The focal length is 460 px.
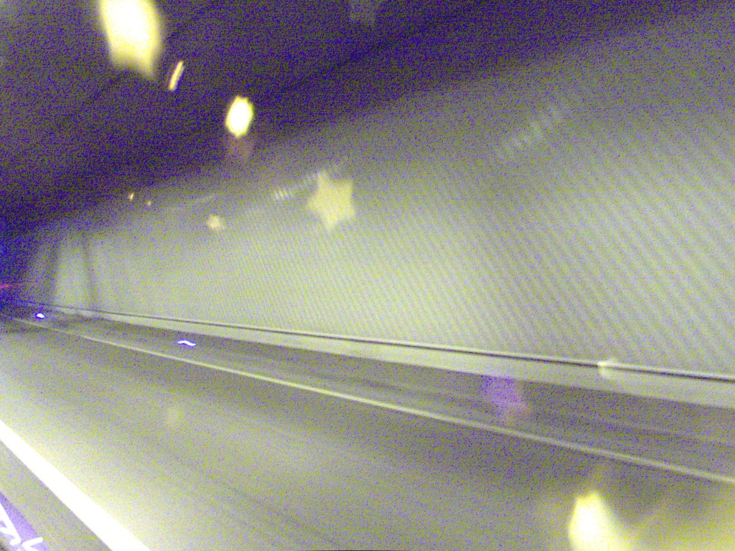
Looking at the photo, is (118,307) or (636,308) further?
(118,307)

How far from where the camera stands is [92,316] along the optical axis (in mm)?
14485

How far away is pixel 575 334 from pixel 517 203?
1.64 m

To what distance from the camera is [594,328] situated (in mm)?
5144

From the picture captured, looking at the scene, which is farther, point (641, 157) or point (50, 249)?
point (50, 249)

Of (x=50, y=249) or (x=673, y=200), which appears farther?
(x=50, y=249)

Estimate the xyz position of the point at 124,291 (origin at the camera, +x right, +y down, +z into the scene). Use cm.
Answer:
(-738, 47, 1377)

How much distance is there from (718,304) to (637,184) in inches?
53.3

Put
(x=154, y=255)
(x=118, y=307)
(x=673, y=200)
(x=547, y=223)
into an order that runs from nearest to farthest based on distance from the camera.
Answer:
1. (x=673, y=200)
2. (x=547, y=223)
3. (x=154, y=255)
4. (x=118, y=307)

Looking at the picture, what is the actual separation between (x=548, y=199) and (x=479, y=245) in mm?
1004

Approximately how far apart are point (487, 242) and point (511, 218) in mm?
431

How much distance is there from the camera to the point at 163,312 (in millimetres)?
12185

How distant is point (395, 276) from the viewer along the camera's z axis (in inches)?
271

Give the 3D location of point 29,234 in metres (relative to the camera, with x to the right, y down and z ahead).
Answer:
(-16.95, -1.99, 22.61)

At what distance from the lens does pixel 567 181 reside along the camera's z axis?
17.2ft

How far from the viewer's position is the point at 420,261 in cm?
656

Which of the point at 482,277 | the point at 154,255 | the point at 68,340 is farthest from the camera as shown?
the point at 154,255

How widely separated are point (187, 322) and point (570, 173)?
9.33 meters

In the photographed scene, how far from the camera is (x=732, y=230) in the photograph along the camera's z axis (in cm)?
434

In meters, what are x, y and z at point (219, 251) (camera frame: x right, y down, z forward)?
(-3.28, -0.51, 10.05)

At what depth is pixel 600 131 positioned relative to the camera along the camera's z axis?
498 centimetres

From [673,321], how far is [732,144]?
5.54 ft

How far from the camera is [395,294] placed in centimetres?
688
